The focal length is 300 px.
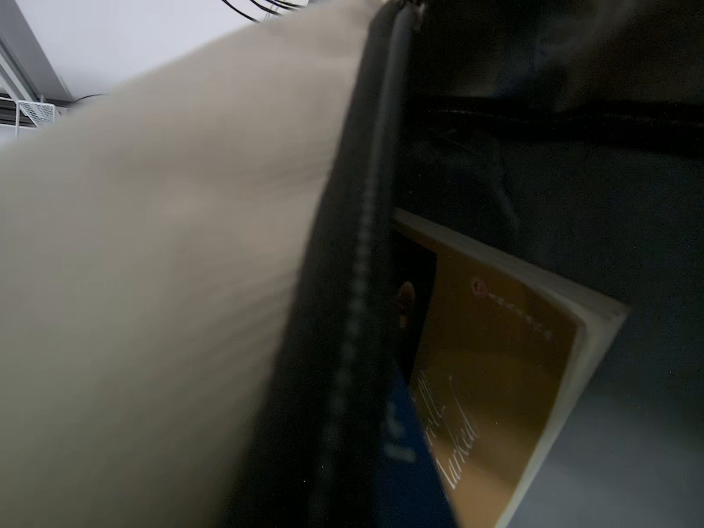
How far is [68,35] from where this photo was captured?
419mm

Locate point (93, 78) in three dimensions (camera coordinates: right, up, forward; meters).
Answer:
(-0.479, 0.321, 0.495)

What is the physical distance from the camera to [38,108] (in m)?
0.454

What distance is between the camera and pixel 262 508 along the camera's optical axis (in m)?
0.046

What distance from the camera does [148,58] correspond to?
0.482 meters

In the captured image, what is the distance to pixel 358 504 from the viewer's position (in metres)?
0.054

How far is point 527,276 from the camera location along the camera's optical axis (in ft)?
0.377

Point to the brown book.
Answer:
[498,366]

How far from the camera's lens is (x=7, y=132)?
0.480 m

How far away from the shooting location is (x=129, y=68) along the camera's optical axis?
1.612 ft

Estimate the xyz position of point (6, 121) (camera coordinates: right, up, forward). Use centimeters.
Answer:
(-63.4, 24.4, 47.4)
